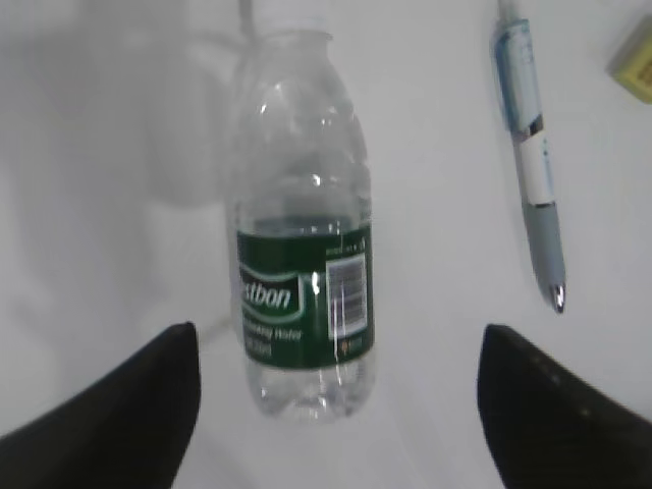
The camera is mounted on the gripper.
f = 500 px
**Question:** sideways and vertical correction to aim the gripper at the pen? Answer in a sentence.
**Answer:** It needs 3.1 in to the right and 2.5 in up.

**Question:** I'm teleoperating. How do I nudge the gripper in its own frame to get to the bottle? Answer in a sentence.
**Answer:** The fingertips need to go 0.5 in to the left, 0.6 in up and 3.4 in forward.

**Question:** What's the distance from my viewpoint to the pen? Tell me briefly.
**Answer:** About 8.7 in from the camera.

